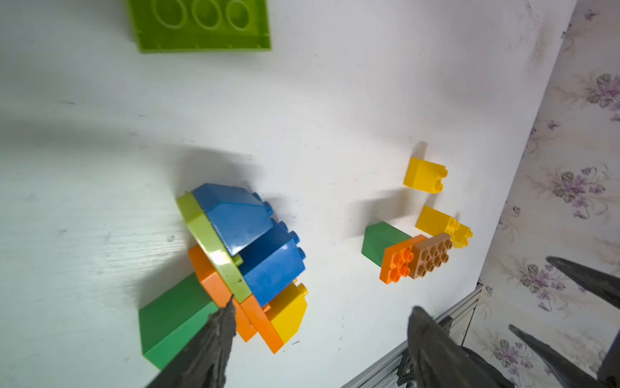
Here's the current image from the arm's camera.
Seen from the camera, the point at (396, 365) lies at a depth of 0.46 m.
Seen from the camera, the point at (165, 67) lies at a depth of 0.13 m.
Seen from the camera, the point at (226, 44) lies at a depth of 0.13 m.
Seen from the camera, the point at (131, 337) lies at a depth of 0.16 m.
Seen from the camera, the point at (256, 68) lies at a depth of 0.15 m.
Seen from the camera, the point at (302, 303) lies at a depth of 0.19 m.
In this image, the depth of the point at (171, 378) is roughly 0.07 m.
